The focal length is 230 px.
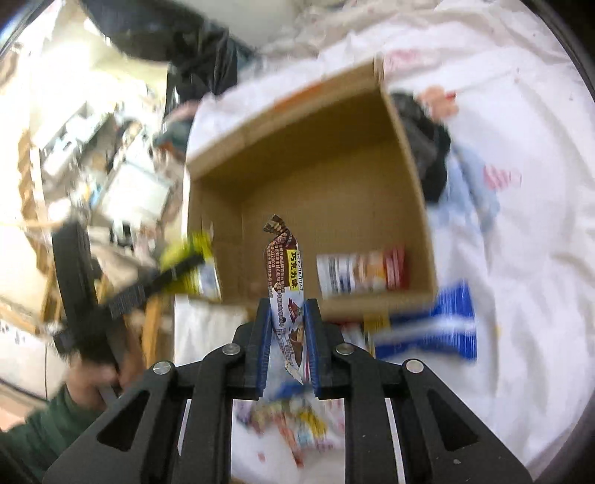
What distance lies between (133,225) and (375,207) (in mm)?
2499

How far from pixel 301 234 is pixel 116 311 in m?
0.23

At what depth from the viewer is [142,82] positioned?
209.9 centimetres

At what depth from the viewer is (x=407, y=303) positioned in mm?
137

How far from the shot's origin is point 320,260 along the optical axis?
0.28 m

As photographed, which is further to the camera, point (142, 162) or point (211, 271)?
point (142, 162)

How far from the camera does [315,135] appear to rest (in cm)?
23.0

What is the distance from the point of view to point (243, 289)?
35.3cm

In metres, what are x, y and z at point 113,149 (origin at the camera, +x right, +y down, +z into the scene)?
(-2.295, -1.297, 2.159)

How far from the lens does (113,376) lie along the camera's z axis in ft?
0.47

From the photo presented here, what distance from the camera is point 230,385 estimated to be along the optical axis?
0.213 ft

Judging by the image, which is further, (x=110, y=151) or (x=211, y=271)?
(x=110, y=151)

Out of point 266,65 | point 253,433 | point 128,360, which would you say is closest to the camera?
point 128,360

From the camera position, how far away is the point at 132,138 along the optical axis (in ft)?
7.04

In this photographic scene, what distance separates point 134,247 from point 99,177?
1216 millimetres

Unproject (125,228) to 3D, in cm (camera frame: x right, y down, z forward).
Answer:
(-170.4, -19.9, 196.4)

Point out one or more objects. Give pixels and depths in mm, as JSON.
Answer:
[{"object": "box", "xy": [362, 271], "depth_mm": 236}, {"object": "yellow bag", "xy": [201, 279], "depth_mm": 216}, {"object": "blue snack bag", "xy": [435, 328], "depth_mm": 151}]

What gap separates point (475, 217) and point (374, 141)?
0.15 meters
